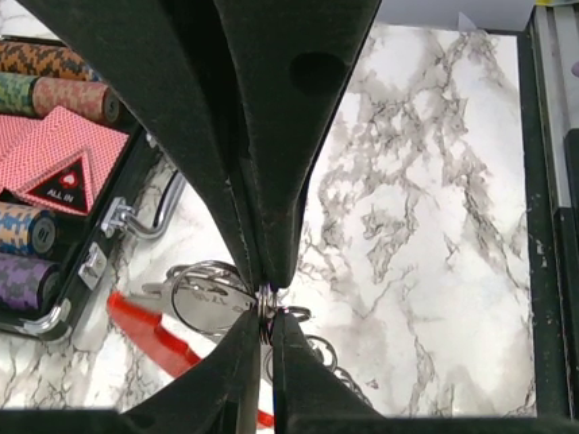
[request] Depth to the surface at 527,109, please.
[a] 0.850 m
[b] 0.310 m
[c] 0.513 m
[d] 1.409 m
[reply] c
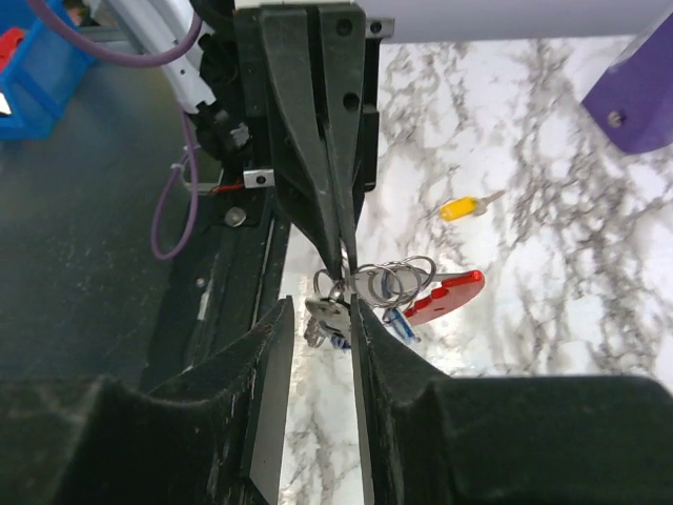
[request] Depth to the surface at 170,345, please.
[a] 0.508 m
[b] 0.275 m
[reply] a
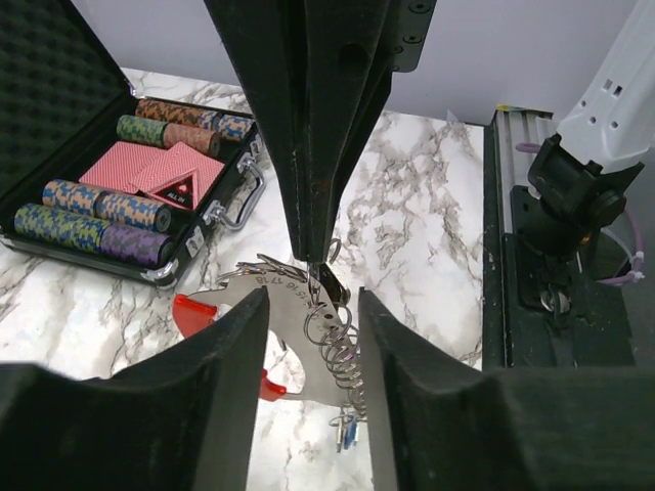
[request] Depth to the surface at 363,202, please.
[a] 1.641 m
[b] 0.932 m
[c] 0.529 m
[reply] c
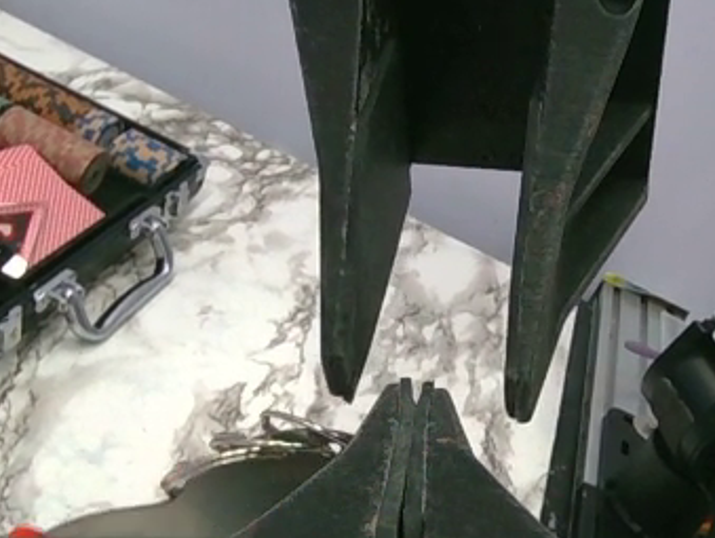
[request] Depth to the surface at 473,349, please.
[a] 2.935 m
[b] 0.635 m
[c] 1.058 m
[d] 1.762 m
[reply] b
